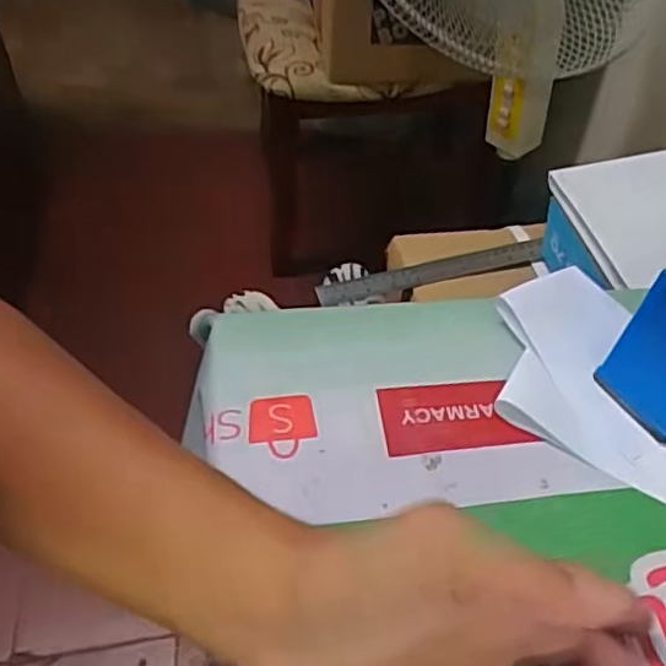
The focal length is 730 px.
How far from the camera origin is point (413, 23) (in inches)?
35.07

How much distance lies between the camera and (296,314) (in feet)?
1.46

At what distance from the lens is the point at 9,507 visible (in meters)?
0.31

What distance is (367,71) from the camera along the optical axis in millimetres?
1128

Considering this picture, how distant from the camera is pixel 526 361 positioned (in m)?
0.41

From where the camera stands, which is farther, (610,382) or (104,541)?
(610,382)

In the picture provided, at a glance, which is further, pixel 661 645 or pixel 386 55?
pixel 386 55

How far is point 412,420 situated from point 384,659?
0.507 ft

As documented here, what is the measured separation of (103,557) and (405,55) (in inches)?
37.89

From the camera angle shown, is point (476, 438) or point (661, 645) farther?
point (476, 438)

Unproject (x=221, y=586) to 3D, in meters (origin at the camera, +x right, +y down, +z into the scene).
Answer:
(-0.036, 0.085, 0.256)

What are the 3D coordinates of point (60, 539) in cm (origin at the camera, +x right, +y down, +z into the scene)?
(-10.1, 7.7, 29.5)

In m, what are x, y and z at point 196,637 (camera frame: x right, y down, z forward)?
(-0.046, 0.106, 0.269)

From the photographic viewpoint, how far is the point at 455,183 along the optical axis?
1223 mm

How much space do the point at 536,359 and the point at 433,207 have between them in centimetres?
88.2

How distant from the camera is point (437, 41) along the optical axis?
897mm

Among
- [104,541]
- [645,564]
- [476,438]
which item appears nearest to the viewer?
[104,541]

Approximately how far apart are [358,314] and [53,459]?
19.9 cm

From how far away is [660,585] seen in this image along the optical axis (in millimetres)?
324

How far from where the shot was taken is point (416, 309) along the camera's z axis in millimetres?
449

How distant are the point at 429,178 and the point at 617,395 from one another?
89.1 cm

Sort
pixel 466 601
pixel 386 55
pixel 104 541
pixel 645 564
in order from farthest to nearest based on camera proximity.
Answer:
pixel 386 55
pixel 645 564
pixel 104 541
pixel 466 601

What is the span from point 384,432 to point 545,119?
800 mm
